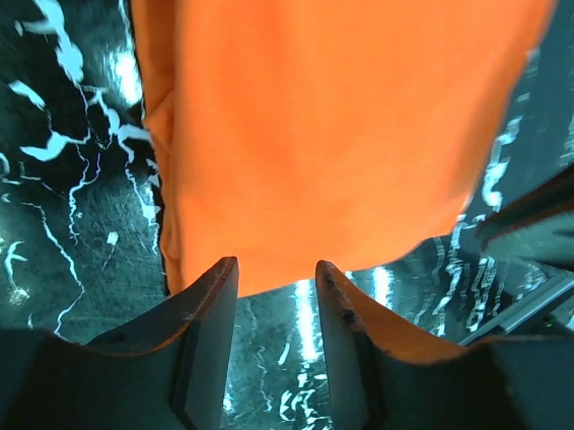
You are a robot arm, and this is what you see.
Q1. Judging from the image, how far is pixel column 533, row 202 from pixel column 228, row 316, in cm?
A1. 19 cm

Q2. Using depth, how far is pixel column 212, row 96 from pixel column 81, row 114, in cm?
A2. 5 cm

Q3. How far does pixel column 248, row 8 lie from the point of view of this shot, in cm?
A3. 14 cm

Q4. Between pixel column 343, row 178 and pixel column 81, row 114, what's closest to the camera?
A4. Pixel column 81, row 114

